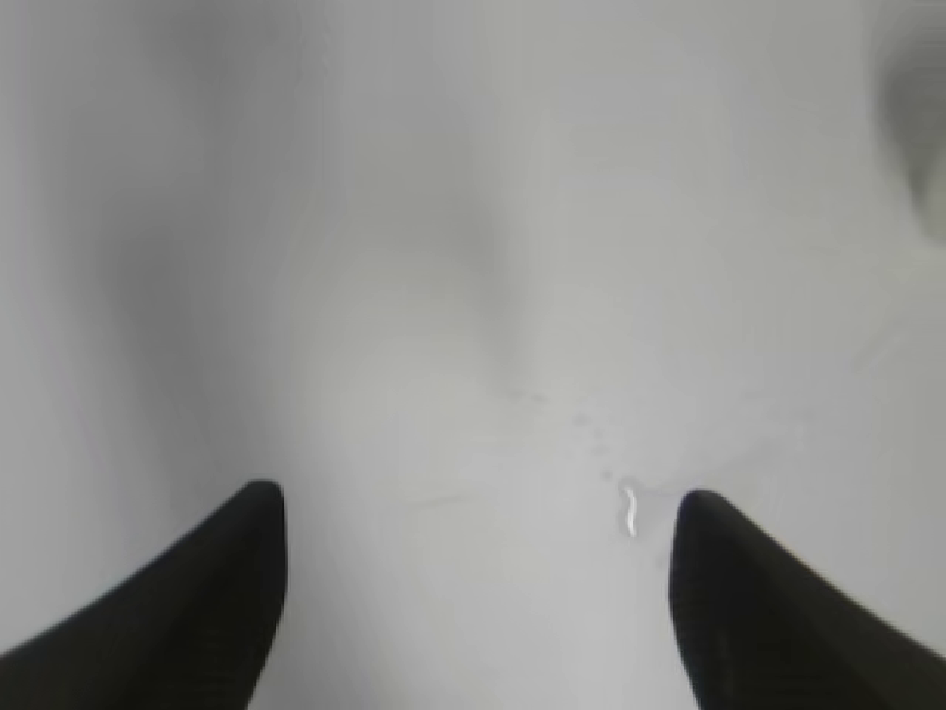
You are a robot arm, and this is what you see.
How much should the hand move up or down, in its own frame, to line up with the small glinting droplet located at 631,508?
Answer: It's 4 inches down.
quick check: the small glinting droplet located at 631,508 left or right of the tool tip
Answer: Right.
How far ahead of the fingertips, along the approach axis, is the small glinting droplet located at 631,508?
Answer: 5 inches in the pointing direction.
